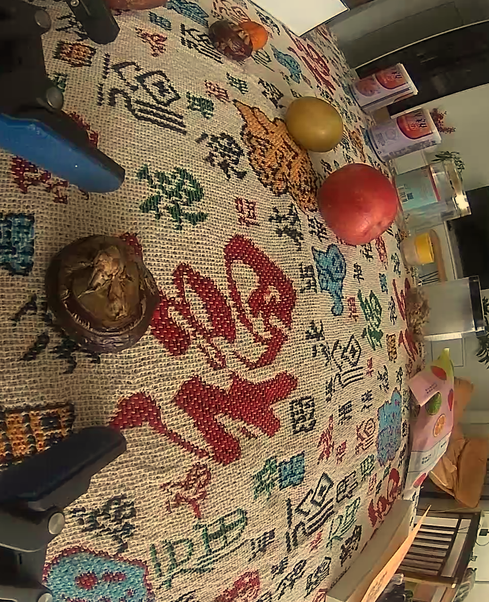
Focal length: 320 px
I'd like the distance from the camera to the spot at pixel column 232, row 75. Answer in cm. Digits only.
20.7

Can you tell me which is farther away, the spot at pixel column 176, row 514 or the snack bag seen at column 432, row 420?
snack bag seen at column 432, row 420

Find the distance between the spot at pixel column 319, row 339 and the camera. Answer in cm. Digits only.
20.7

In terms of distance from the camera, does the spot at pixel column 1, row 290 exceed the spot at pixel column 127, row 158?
No.

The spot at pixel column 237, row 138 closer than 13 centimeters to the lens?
No.

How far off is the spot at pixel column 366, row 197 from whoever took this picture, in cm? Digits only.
21.5

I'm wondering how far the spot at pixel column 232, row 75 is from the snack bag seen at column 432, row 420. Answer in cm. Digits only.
44.9

